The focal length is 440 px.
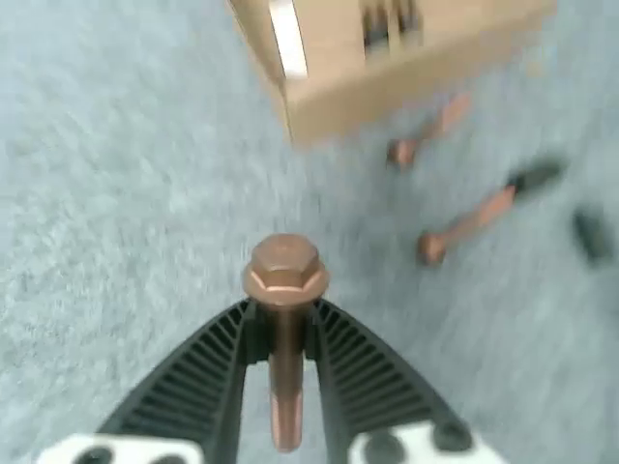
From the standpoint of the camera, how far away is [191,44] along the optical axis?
337 mm

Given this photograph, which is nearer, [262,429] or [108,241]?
[262,429]

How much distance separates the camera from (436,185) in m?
0.31

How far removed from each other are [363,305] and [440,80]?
0.16 m

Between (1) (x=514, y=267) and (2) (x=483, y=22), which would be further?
(1) (x=514, y=267)

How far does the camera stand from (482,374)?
27.4cm

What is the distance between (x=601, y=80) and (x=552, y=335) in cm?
19.2

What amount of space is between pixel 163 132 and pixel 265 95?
8.0 centimetres

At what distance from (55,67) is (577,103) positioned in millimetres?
392

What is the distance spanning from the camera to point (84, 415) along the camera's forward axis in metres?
0.27

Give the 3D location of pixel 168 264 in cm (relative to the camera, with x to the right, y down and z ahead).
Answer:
(-9.4, 2.2, 29.5)

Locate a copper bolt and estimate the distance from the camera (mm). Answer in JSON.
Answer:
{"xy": [284, 275], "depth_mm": 113}

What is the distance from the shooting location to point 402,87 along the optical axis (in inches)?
11.01

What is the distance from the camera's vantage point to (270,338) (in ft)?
0.39

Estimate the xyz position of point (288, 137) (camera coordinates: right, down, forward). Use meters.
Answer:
(-0.013, -0.066, 0.305)

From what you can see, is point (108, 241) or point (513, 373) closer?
point (513, 373)

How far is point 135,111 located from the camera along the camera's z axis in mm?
325

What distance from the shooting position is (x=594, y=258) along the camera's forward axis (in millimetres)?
287
